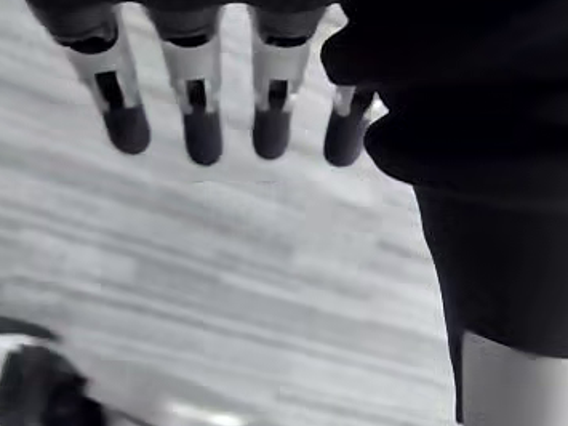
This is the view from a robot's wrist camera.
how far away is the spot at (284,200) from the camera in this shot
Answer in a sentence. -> Seen from the camera, the spot at (284,200) lies at a depth of 67.2 cm.
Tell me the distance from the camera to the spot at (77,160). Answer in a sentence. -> The camera sees the spot at (77,160) at a depth of 56.1 cm.
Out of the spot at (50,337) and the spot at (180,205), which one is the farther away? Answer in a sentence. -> Between the spot at (50,337) and the spot at (180,205), the object deeper in the scene is the spot at (180,205).
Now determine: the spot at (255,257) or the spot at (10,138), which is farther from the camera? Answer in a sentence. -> Of the spot at (255,257) and the spot at (10,138), the one farther from the camera is the spot at (255,257).
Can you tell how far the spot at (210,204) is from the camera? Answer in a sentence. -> The spot at (210,204) has a depth from the camera of 62.4 cm.
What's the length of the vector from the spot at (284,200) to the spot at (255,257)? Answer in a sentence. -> The straight-line distance between the spot at (284,200) and the spot at (255,257) is 9.1 cm.
